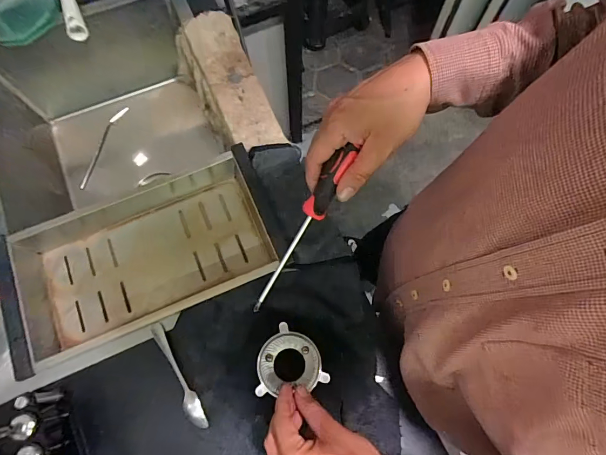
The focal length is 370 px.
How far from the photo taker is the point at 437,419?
43.3 cm

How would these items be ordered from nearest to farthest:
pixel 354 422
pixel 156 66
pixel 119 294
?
pixel 354 422 → pixel 119 294 → pixel 156 66

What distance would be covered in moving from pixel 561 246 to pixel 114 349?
50.1cm

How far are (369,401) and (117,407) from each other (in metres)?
0.318

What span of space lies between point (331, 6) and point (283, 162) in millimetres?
1629

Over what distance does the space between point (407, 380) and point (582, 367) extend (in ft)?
0.874

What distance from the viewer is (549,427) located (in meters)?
0.238

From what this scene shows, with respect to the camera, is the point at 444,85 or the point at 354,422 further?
the point at 354,422

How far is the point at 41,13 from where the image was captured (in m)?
0.608

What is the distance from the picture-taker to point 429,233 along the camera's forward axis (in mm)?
390

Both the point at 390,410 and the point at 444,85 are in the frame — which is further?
the point at 390,410

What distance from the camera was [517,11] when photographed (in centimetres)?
148.6

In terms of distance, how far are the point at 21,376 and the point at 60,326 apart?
3.27 inches

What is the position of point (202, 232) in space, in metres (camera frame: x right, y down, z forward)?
(-0.156, 0.007, 0.581)

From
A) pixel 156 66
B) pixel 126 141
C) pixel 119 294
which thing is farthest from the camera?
pixel 126 141

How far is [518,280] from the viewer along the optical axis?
262 millimetres

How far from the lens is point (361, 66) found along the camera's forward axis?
6.372ft

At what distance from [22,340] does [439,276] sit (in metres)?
0.517

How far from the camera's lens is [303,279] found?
1.685ft

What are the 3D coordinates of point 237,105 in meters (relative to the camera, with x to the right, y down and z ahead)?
(-0.105, -0.196, 0.595)

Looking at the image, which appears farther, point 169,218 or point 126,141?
point 126,141

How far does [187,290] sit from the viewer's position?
554 mm

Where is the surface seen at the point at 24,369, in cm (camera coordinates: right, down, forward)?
(-34.7, 17.7, 46.3)
